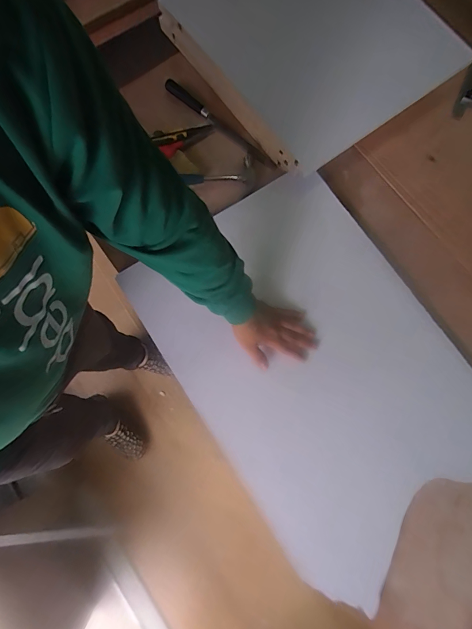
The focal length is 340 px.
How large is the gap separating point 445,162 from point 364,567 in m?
0.847

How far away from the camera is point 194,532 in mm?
1158

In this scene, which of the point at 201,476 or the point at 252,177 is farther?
the point at 201,476

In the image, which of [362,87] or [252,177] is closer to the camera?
[252,177]

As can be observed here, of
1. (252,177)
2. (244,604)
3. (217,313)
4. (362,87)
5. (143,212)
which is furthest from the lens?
(362,87)

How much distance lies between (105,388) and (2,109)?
114.2 centimetres

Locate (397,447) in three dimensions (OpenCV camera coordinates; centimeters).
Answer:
(31.4, 25.9, 67.1)

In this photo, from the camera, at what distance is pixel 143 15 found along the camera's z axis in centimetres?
120.2

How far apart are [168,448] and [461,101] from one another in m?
1.326

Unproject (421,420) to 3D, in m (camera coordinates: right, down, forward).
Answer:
(0.354, 0.203, 0.659)

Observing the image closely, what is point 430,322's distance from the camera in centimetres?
68.0

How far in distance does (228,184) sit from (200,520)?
3.523 feet

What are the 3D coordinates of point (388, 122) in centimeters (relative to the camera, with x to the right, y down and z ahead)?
(34.9, -44.0, 79.0)

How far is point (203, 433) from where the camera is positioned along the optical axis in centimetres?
124.0

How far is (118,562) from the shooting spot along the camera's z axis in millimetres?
1185

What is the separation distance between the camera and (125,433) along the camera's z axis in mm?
1169

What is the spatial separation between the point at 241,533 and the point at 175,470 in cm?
30.5

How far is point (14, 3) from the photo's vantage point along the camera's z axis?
172 millimetres

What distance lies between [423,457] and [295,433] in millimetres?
244

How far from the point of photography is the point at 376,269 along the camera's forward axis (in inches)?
28.23

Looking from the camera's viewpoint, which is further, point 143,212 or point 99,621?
point 99,621

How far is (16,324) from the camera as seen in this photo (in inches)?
11.35

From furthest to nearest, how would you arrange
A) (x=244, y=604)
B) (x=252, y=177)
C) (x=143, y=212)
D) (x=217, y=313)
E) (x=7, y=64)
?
(x=244, y=604), (x=252, y=177), (x=217, y=313), (x=143, y=212), (x=7, y=64)
